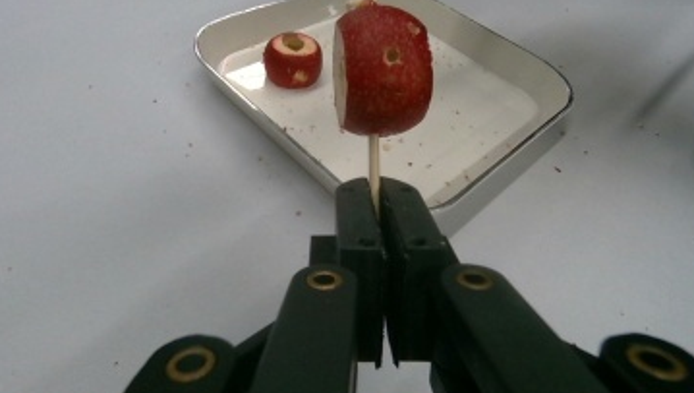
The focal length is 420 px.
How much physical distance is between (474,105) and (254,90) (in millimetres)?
113

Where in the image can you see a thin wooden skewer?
(374, 157)

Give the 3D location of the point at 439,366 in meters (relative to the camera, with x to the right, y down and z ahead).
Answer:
(0.016, 0.030, 0.074)

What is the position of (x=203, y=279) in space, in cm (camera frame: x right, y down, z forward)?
(-4.9, 2.8, 14.1)

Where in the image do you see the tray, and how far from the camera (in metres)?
(517, 82), 0.237 metres

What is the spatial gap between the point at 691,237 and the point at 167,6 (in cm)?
29.5

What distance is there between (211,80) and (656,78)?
27.3 cm

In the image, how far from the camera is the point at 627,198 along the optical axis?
0.198 m

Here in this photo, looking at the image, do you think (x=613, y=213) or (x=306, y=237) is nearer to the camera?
(x=306, y=237)

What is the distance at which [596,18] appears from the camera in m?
0.318

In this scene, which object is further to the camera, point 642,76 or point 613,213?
point 642,76

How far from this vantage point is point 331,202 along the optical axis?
0.170 m

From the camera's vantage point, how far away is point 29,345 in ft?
0.392

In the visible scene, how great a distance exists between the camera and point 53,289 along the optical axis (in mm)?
131

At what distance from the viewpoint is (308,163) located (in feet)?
0.536

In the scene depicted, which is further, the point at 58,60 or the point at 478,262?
the point at 58,60

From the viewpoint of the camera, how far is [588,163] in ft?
0.687

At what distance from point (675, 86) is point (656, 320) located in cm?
18.5

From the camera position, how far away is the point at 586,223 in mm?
184
